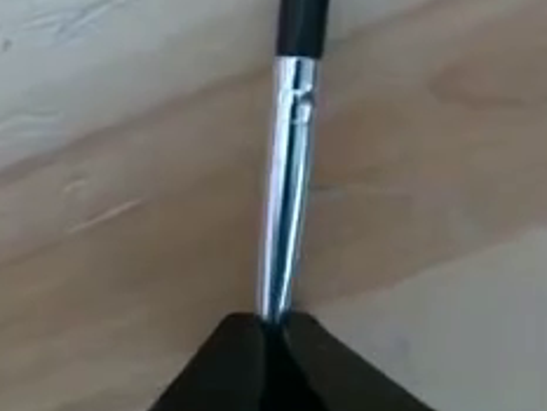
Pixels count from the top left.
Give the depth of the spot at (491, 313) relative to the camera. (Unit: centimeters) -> 10.5 centimetres
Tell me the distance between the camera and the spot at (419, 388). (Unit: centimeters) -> 10.6 centimetres
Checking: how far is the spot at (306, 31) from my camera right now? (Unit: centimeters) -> 9.7 centimetres
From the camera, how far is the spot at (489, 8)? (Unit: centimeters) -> 10.0 centimetres
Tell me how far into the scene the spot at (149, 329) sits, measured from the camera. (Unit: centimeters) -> 10.1 centimetres
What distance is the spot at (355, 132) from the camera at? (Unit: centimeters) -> 10.0 centimetres
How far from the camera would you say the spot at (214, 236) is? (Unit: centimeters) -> 10.0 centimetres
